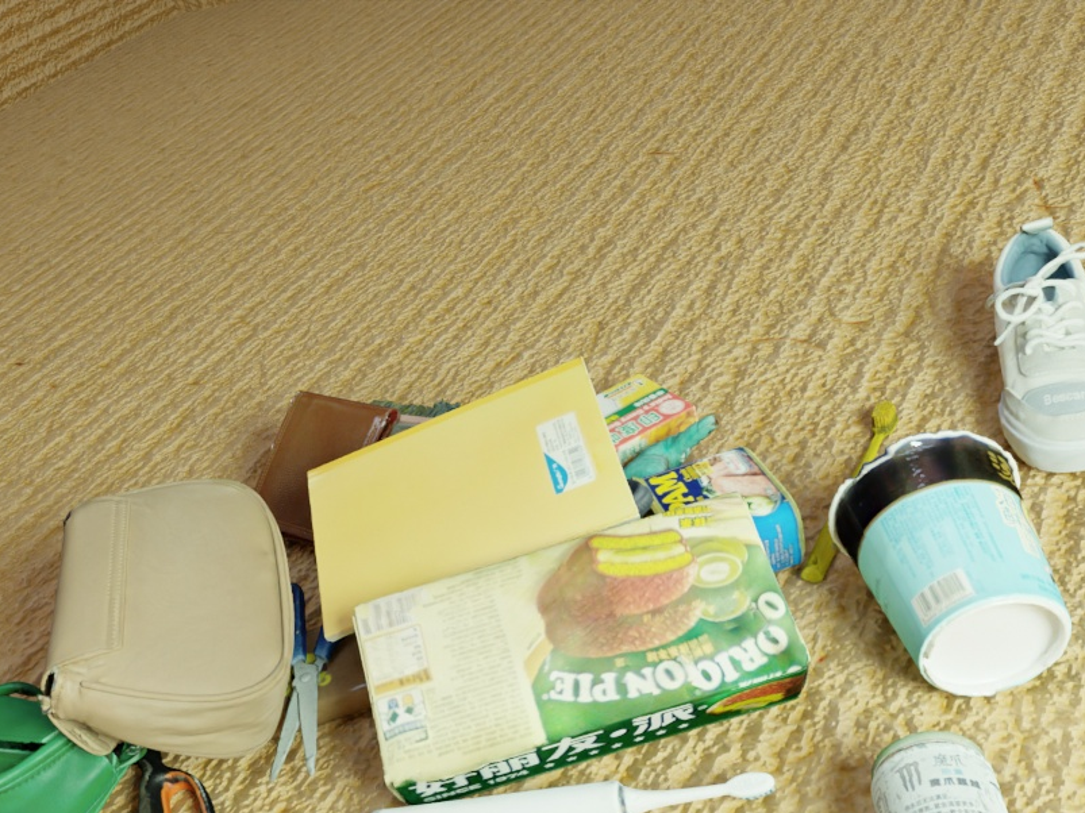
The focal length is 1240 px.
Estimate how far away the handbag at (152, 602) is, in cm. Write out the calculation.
Edge pixels: (182, 481), (180, 755)
Real span parallel to the image plane ~ 17.3 cm
Span in pixels = sqrt((182 - 180)**2 + (755 - 481)**2) = 274 px
Distance from the camera = focal length * real span / span in pixels = 1240 * 17.3 / 274 = 78.3 cm
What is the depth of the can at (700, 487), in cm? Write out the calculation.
Edge pixels: (631, 480), (802, 561)
Real span parallel to the image plane ~ 12.5 cm
Span in pixels = sqrt((802 - 631)**2 + (561 - 480)**2) = 189 px
Distance from the camera = focal length * real span / span in pixels = 1240 * 12.5 / 189 = 82.0 cm
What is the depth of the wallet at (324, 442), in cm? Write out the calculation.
Edge pixels: (382, 406), (285, 537)
Real span parallel to the image plane ~ 12.9 cm
Span in pixels = sqrt((382 - 285)**2 + (537 - 406)**2) = 163 px
Distance from the camera = focal length * real span / span in pixels = 1240 * 12.9 / 163 = 98.1 cm
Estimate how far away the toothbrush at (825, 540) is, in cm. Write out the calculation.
Edge pixels: (890, 401), (810, 582)
Real span parallel to the image plane ~ 13.4 cm
Span in pixels = sqrt((890 - 810)**2 + (582 - 401)**2) = 198 px
Distance from the camera = focal length * real span / span in pixels = 1240 * 13.4 / 198 = 83.9 cm
